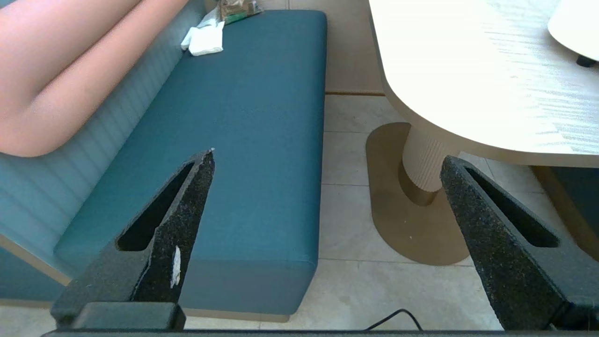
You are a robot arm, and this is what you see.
estimated depth of pixel 442,228 ... 106.6 centimeters
camera range to pixel 365,74 ... 149.2 centimeters
pixel 220,71–pixel 425,219 distance ... 87.2 centimeters
Distance (pixel 80,260, pixel 585,172) ... 150.7 centimeters
depth at pixel 220,71 ... 96.8 centimeters
nearer to lens (pixel 524,213 / pixel 585,172) ... Pixel 524,213
pixel 425,219 distance from lens ... 109.2 centimeters
